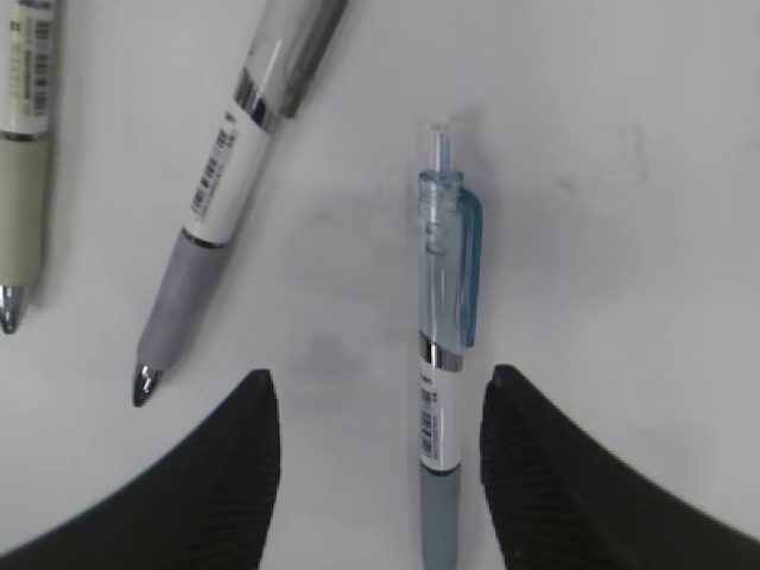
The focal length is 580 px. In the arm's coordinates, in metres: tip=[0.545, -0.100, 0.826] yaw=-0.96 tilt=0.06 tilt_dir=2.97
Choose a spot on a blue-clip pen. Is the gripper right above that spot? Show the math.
Blue-clip pen: at (449, 208)
Going straight down, the gripper lands at: (379, 292)
Offset right in the picture ≈ 0.016 m
Offset up in the picture ≈ 0.025 m
Picture right, in the arm's axes = (cos(yaw), sin(yaw)) = (cos(-0.96), sin(-0.96)) = (0.574, -0.819)
Picture up, in the arm's axes = (-sin(yaw), cos(yaw)) = (0.819, 0.574)
Move = offset right × picture right + offset up × picture up = 0.016 × (0.574, -0.819) + 0.025 × (0.819, 0.574) = (0.030, 0.001) m
New position = tip + move = (0.545, -0.100) + (0.030, 0.001) = (0.575, -0.099) m
Distance to move = √(0.030² + 0.001²) = 0.030 m
Lined up (within 0.02 m)? 0.030 ≥ 0.02, so no
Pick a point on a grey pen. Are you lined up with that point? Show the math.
Grey pen: at (297, 29)
Going straight down, the gripper lands at: (379, 292)
Offset right in the picture ≈ -0.019 m
Offset up in the picture ≈ 0.066 m
Picture right, in the arm's axes = (cos(yaw), sin(yaw)) = (cos(-0.96), sin(-0.96)) = (0.574, -0.819)
Picture up, in the arm's axes = (-sin(yaw), cos(yaw)) = (0.819, 0.574)
Move = offset right × picture right + offset up × picture up = -0.019 × (0.574, -0.819) + 0.066 × (0.819, 0.574) = (0.043, 0.053) m
New position = tip + move = (0.545, -0.100) + (0.043, 0.053) = (0.588, -0.047) m
Distance to move = √(0.043² + 0.053²) = 0.068 m
Lined up (within 0.02 m)? 0.068 ≥ 0.02, so no
